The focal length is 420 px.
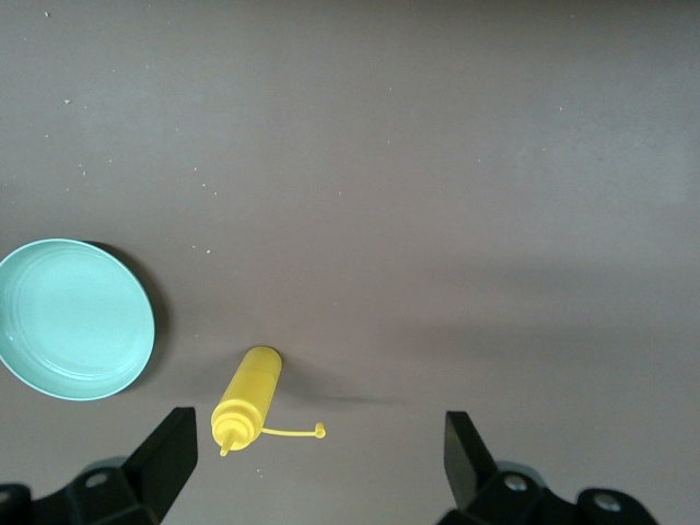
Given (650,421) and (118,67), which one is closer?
(118,67)

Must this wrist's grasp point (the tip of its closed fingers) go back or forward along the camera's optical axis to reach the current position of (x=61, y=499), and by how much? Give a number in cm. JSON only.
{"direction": "back", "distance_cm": 6.3}

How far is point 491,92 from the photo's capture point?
454 mm

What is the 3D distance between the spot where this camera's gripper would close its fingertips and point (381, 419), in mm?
398

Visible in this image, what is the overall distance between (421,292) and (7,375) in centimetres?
53.4

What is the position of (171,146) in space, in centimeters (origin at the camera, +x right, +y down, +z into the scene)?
(-20.4, -13.3, 47.3)

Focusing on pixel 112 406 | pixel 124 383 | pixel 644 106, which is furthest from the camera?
pixel 112 406

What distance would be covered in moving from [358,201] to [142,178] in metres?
0.25

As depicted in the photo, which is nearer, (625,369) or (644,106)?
(644,106)

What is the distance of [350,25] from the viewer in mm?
444

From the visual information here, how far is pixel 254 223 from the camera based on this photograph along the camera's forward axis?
489 millimetres

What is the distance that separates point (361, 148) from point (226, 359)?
0.30 m

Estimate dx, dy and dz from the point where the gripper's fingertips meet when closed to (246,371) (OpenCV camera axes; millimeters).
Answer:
(-103, 55, 291)

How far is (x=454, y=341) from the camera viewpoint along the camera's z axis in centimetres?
51.0

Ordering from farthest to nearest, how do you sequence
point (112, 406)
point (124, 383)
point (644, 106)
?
1. point (112, 406)
2. point (124, 383)
3. point (644, 106)

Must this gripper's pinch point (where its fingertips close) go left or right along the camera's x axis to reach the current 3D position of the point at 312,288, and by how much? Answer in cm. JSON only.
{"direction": "left", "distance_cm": 3.7}

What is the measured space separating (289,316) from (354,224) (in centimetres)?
13.6

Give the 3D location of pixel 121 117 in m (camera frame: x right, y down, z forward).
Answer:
(-0.257, -0.164, 0.468)

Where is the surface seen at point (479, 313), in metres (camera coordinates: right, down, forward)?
(0.151, 0.058, 0.503)

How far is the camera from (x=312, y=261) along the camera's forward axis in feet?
1.63

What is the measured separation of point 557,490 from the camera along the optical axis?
551 mm

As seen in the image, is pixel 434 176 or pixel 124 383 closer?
pixel 434 176

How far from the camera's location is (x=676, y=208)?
0.47m

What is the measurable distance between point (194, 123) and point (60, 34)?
166mm

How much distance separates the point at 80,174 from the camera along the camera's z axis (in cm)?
48.1

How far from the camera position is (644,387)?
20.43 inches

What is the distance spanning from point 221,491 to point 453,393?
0.34m
